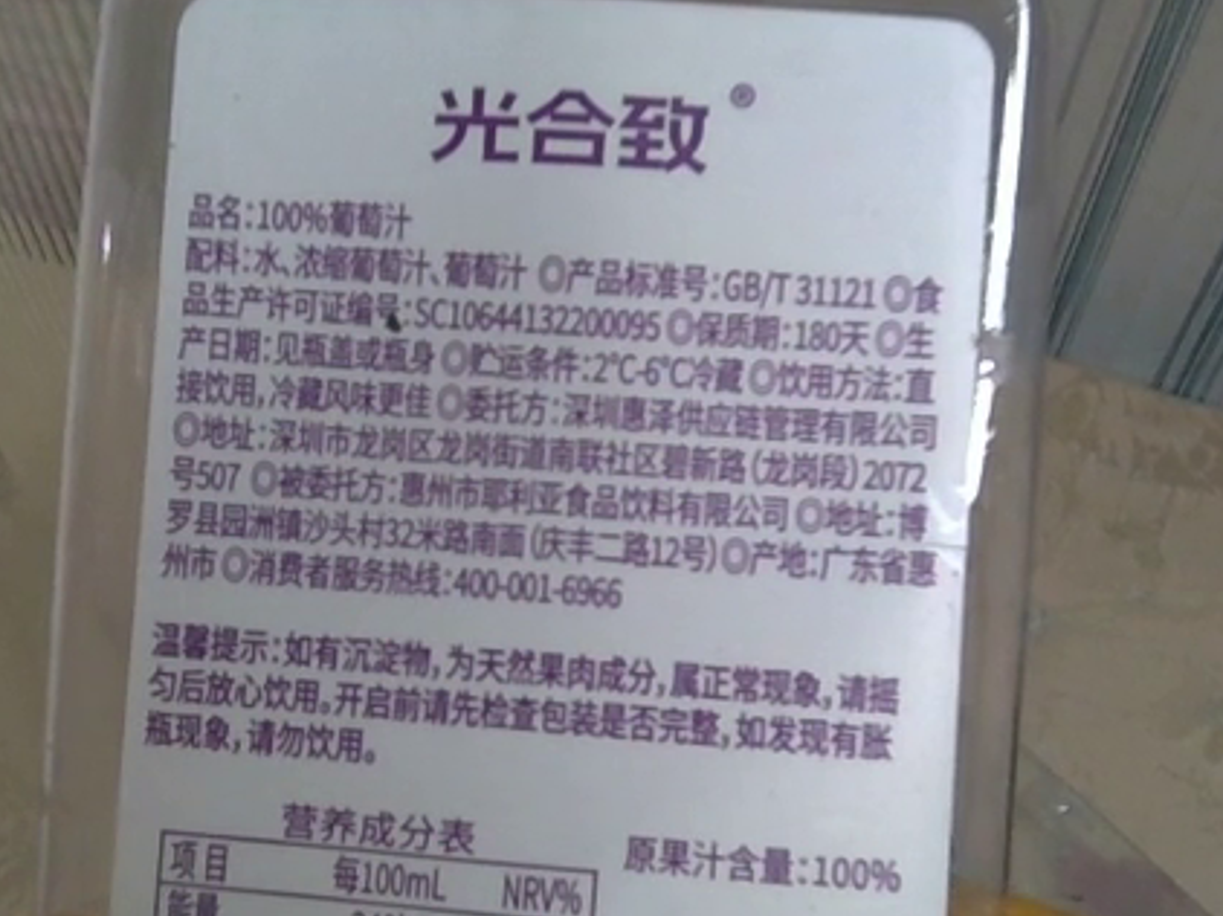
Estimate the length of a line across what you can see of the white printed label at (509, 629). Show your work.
True size ≈ 5.1 cm
Edges: (139, 602), (957, 662)
Size in pixels = √((957 − 139)² + (662 − 602)²) = 820 px
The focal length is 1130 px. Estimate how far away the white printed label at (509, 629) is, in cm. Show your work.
Distance from the camera = focal length × true size ÷ size in pixels = 1130 × 5.1 ÷ 820 = 7.0 cm
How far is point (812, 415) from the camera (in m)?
0.07
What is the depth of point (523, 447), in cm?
7.1
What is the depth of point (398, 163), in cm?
7.2
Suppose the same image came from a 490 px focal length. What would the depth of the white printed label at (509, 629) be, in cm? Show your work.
Distance from the camera = focal length × true size ÷ size in pixels = 490 × 5.1 ÷ 820 = 3.0 cm
